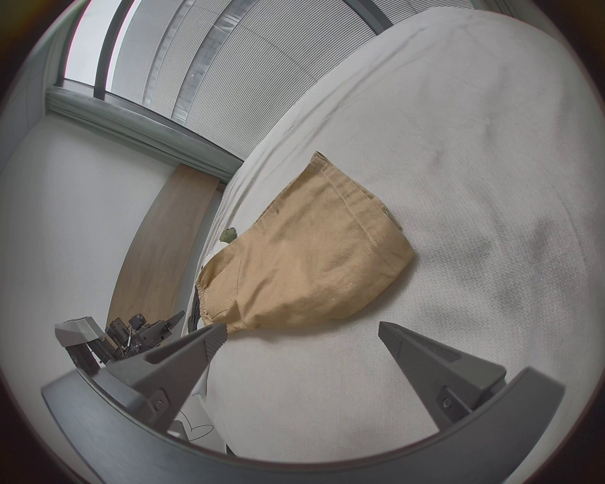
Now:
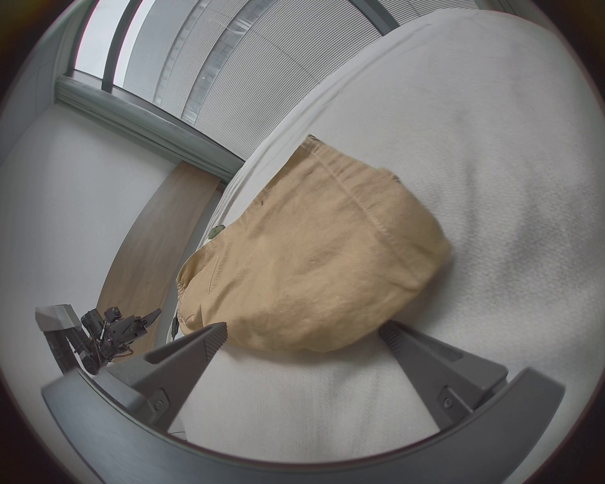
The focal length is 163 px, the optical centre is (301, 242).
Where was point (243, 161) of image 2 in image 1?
[241, 160]
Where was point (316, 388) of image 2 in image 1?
[341, 343]
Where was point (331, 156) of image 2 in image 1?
[339, 179]
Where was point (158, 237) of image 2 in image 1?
[164, 240]
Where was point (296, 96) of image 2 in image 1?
[291, 96]
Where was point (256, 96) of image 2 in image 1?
[252, 98]
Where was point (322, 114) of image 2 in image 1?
[324, 127]
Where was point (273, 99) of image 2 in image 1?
[269, 100]
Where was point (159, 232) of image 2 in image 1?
[164, 235]
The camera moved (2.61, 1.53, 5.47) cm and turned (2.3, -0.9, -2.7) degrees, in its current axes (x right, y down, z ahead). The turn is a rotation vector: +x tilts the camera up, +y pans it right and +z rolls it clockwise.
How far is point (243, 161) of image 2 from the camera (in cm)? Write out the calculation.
Match in image 1: (241, 160)
Lens distortion: too large to triangulate
Depth ≈ 119.3 cm
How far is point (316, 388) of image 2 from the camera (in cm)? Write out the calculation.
Match in image 1: (341, 343)
Lens distortion: too large to triangulate
Depth ≈ 7.6 cm
